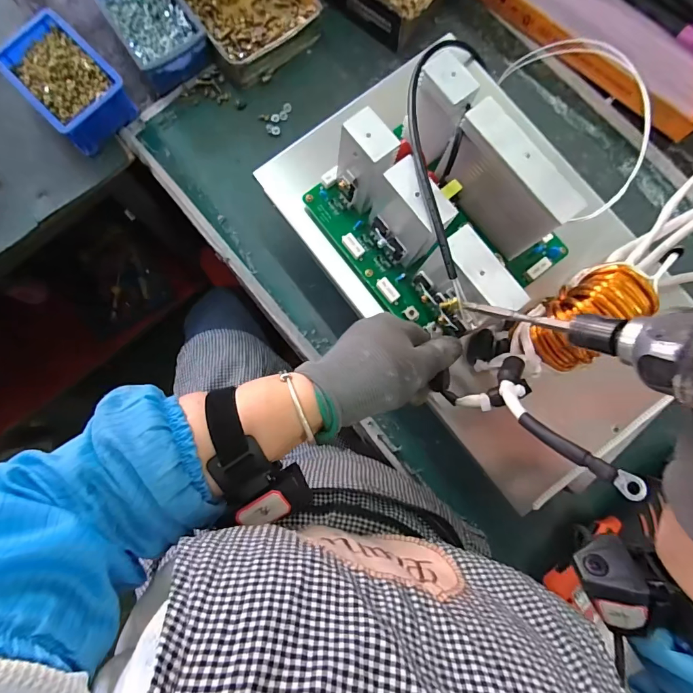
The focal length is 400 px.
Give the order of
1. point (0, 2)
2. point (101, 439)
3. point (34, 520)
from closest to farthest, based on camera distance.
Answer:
point (34, 520) < point (101, 439) < point (0, 2)

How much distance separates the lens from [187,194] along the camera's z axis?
495mm

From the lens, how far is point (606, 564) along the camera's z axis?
0.241 m

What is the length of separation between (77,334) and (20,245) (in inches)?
30.39

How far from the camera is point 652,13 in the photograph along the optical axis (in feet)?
1.770

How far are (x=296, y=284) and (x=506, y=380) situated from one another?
0.939ft

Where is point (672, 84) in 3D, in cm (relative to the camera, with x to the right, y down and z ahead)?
(40.8, -33.3, 54.5)

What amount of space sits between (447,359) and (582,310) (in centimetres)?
9.6

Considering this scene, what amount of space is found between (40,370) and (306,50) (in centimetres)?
114.6

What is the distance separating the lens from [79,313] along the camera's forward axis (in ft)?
3.596

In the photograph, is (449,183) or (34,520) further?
(449,183)

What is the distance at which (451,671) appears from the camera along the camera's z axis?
0.190 m

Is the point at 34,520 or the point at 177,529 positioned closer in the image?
the point at 34,520

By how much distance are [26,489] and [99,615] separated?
0.256 ft

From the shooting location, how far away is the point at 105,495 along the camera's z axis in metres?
0.225

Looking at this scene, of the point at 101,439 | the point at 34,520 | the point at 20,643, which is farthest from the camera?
the point at 101,439

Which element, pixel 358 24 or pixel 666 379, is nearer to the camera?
pixel 666 379

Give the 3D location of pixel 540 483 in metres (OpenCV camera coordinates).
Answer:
(0.182, 0.130, 0.407)

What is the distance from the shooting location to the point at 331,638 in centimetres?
17.8

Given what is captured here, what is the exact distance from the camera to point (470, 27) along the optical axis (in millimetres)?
544

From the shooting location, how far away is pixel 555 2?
0.545 m

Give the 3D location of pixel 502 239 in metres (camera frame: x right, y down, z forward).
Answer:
(0.133, -0.094, 0.363)

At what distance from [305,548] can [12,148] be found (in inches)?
24.65
